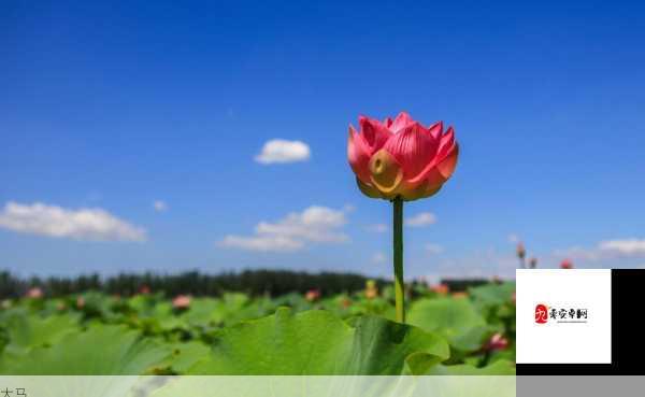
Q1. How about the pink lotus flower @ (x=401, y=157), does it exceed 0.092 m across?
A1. Yes

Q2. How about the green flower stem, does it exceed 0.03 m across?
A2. No

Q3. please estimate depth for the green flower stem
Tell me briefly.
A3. The green flower stem has a depth from the camera of 1.54 m.

